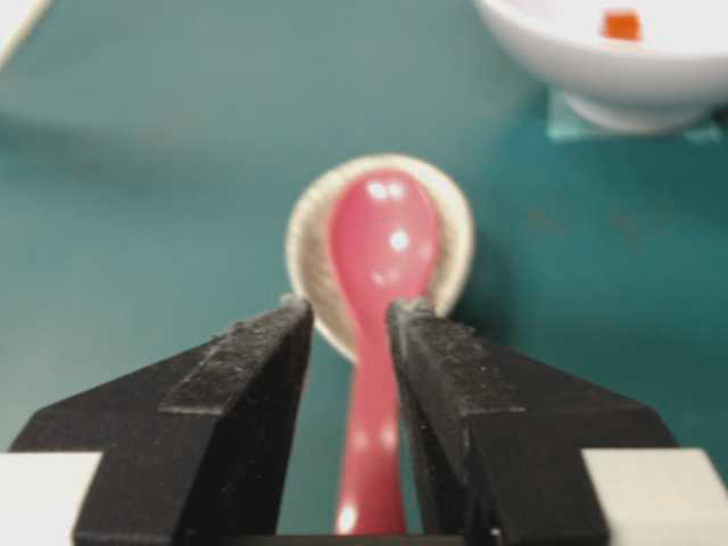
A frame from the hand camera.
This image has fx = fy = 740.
the point at (105, 93) depth (from camera) (cm):
39.3
the point at (513, 466) ↔ the point at (105, 93) distance (cm):
36.9
the point at (456, 76) to the point at (452, 212) dist (cm):
12.8
nearer the camera, the point at (456, 76) or the point at (651, 388):
point at (651, 388)
the point at (81, 347) range from camera (cm):
27.6
distance from the point at (183, 35) to the point at (81, 347) (cm):
21.9
